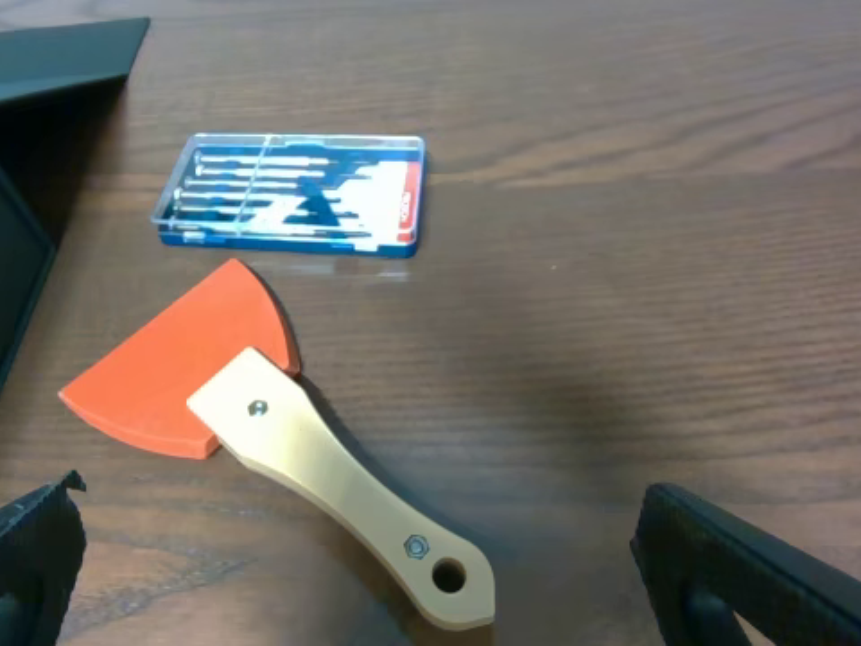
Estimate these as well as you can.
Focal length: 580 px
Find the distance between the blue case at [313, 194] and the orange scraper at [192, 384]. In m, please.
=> 0.12 m
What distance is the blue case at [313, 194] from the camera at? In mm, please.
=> 293 mm
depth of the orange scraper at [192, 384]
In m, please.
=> 0.23 m
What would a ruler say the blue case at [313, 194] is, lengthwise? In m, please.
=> 0.13 m
